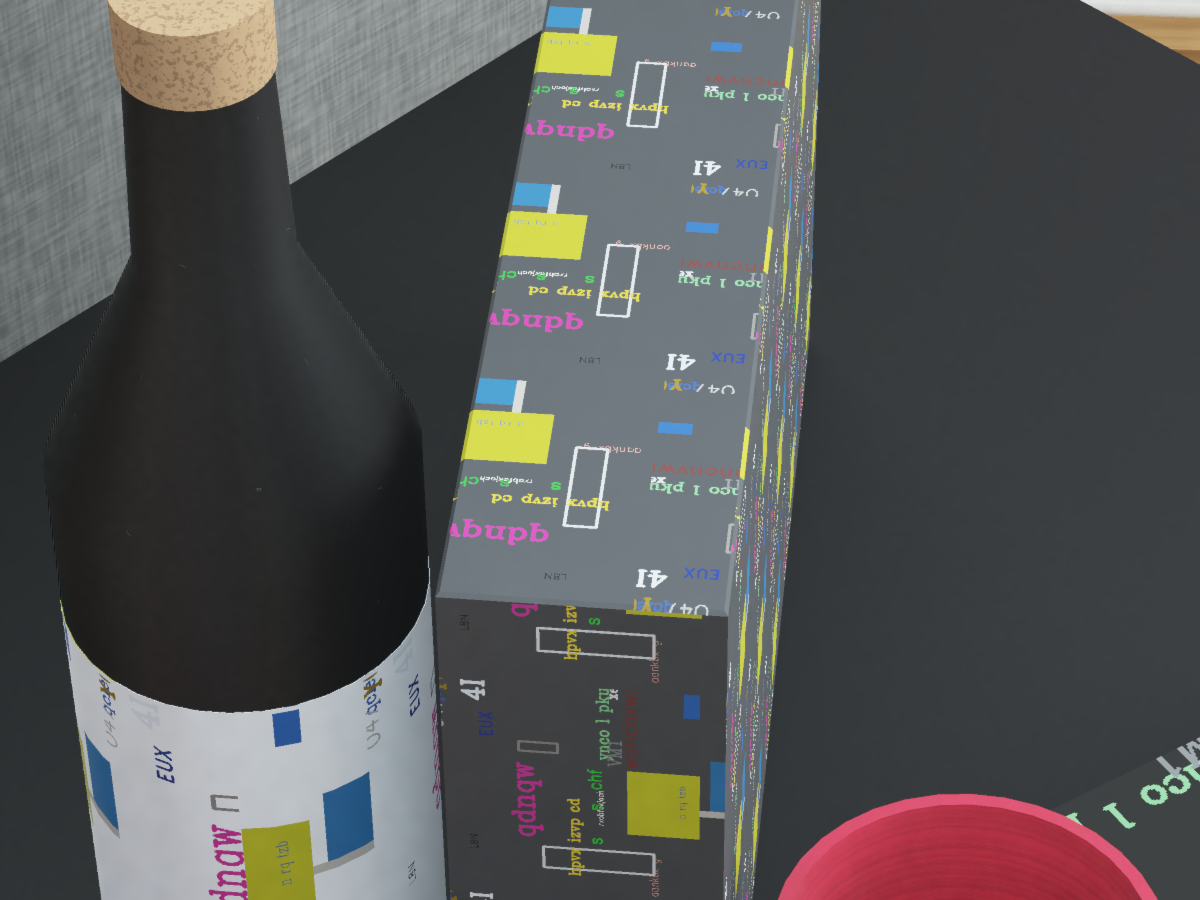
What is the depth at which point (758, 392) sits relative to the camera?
0.840m

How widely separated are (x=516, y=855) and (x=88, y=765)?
101 millimetres

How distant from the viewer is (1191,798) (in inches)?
37.94

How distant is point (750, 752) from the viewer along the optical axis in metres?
0.915

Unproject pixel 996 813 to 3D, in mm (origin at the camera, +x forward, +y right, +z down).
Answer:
(875, 84, 77)

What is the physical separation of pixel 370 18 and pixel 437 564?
0.611ft

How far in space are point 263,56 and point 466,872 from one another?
0.588 ft

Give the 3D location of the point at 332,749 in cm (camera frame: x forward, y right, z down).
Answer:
(83.8, -5.4, 6.1)

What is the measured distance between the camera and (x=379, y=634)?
82.8cm

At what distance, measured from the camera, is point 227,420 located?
788mm

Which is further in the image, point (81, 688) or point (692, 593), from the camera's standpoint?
point (81, 688)

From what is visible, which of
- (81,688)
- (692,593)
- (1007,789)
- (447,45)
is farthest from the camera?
(447,45)

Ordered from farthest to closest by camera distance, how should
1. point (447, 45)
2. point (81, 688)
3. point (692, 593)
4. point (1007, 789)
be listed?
point (447, 45)
point (1007, 789)
point (81, 688)
point (692, 593)

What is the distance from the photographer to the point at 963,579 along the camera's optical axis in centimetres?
106.3

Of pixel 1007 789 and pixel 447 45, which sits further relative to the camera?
pixel 447 45

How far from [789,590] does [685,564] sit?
28.0 centimetres

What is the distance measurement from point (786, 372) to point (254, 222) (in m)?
0.239

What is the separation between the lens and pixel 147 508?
31.39 inches

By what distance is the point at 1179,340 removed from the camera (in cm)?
113.1

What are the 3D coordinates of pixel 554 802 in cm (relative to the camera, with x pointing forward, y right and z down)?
(81.4, -0.9, 6.9)

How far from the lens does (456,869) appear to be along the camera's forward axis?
83.1cm

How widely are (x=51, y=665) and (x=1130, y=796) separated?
0.904ft
